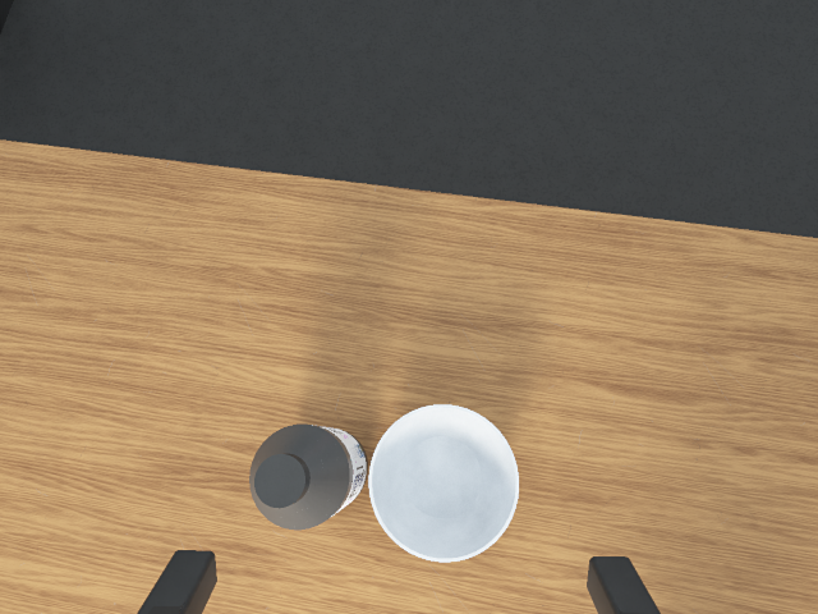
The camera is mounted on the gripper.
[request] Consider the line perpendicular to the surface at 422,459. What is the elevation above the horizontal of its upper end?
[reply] 90°
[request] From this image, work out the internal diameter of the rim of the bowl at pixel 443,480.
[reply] 4.3 in
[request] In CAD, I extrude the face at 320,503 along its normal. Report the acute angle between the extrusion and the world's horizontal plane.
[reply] 34°
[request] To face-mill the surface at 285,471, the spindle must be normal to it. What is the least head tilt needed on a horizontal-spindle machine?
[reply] 90°
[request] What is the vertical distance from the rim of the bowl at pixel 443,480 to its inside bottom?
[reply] 1.9 in
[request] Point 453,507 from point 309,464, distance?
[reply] 6.5 in
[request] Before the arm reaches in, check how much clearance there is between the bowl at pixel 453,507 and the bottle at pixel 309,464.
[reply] 0.3 in
